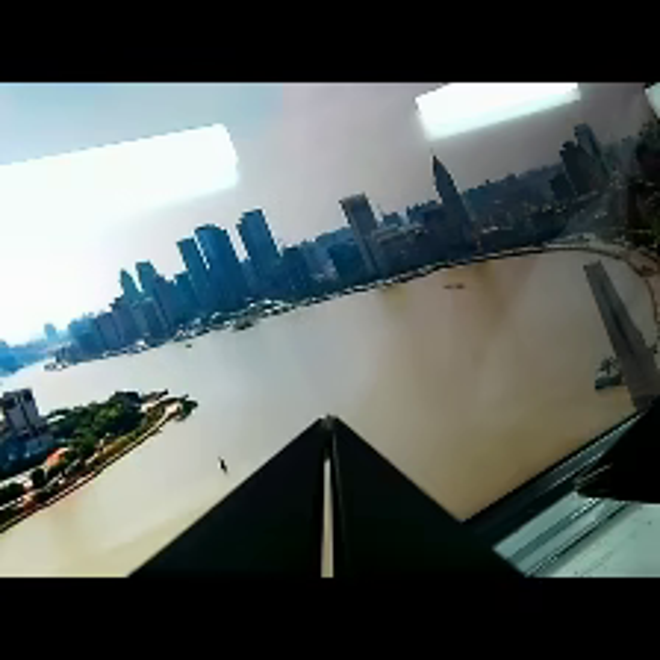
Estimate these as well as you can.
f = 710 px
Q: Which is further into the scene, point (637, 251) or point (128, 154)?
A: point (637, 251)
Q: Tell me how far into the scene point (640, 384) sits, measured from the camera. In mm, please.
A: 687
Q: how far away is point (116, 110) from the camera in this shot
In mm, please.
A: 476
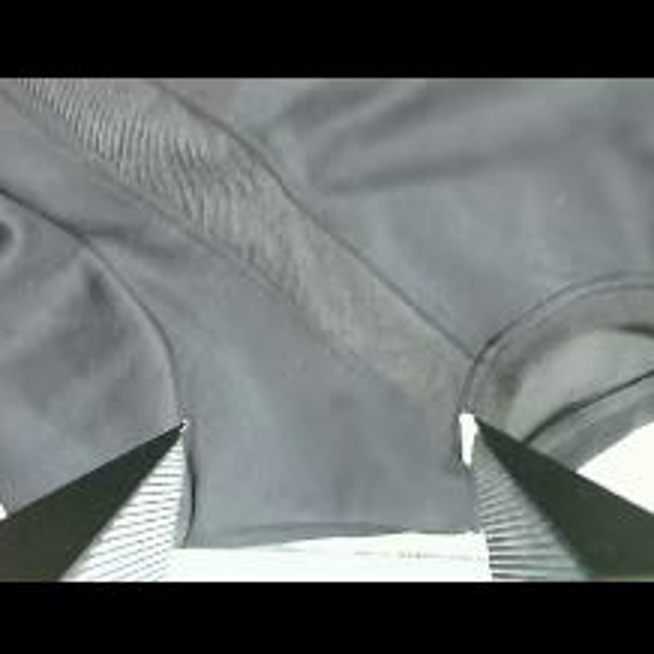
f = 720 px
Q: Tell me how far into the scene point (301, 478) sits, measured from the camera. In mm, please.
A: 335
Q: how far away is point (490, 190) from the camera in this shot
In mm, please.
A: 318
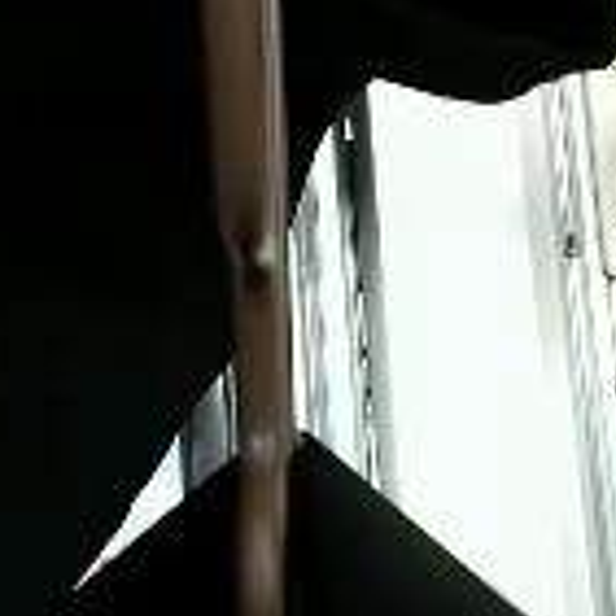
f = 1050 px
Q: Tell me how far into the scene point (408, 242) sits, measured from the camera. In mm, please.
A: 373
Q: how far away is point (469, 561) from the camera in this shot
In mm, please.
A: 364
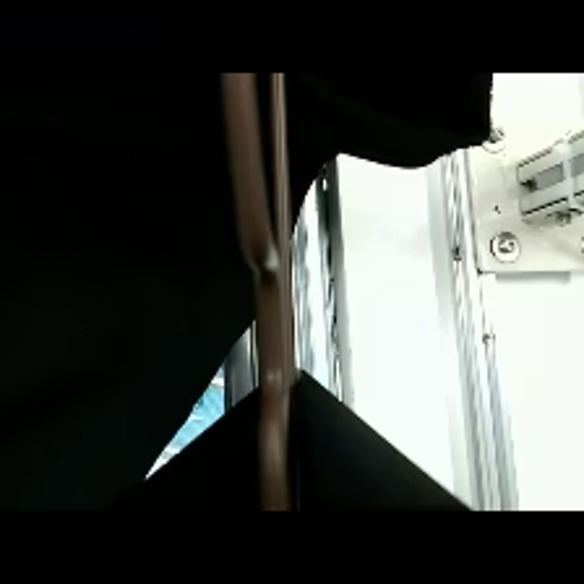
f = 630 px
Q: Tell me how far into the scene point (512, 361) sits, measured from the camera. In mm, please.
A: 389
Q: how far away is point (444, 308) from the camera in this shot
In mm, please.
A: 382
